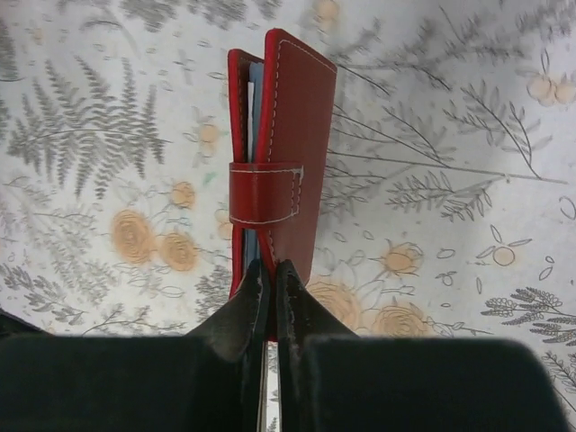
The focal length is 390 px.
Pixel 222,121 has a depth from the camera of 9.0 inches.
How much farther pixel 267,266 is than pixel 26,369 from the camera: 3.9 inches.
Relative to the camera, pixel 173,47 sits at a depth of 9.1 inches.
The photo places pixel 203,47 at a depth of 8.9 inches.
The depth of pixel 170,207 is 10.1 inches.
